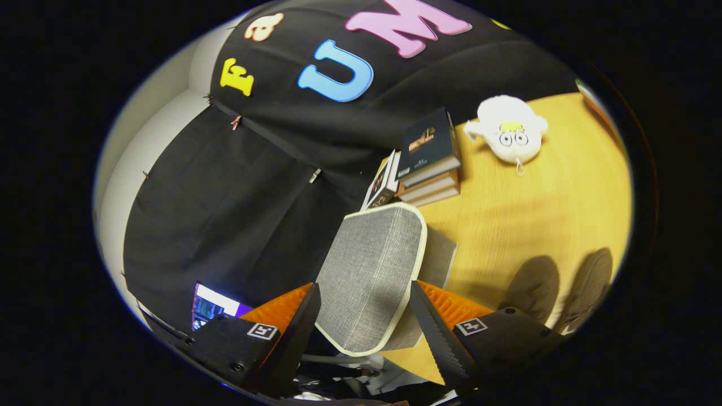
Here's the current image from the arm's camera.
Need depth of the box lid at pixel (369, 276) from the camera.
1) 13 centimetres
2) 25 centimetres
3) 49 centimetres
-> 2
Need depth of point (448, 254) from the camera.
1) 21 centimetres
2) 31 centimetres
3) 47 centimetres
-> 2
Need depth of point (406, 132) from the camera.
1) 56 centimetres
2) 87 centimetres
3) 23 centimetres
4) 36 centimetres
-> 1
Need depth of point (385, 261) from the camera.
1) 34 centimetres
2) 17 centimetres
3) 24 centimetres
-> 3
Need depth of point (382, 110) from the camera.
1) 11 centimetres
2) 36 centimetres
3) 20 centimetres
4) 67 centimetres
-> 4
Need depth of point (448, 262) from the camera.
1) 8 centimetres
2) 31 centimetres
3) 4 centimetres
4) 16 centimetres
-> 2
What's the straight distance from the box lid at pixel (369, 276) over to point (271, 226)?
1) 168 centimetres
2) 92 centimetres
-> 2
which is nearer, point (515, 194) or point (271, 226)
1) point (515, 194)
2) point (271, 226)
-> 1
